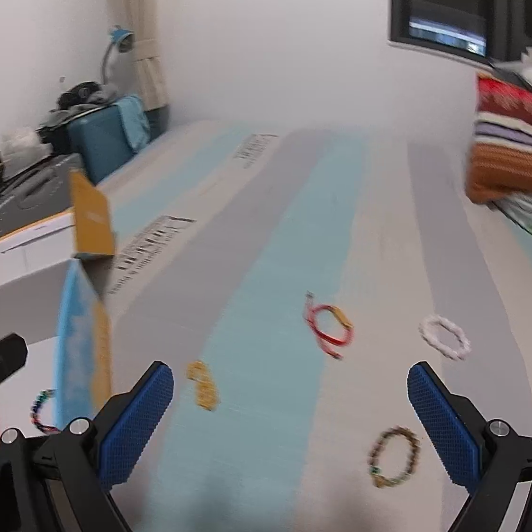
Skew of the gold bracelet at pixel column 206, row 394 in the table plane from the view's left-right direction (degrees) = 67
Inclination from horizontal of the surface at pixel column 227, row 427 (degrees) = 0
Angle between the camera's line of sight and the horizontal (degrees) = 38
